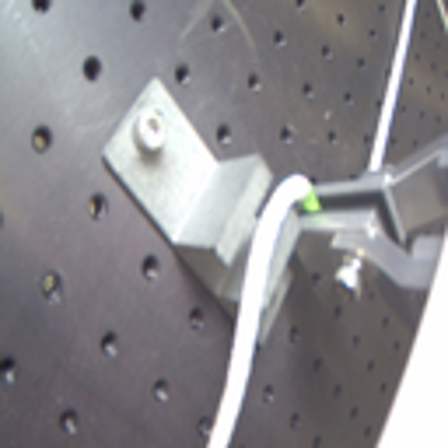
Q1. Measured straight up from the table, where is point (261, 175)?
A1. 0.029 metres

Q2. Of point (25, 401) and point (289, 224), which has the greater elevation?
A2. Point (289, 224)

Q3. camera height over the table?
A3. 0.119 metres

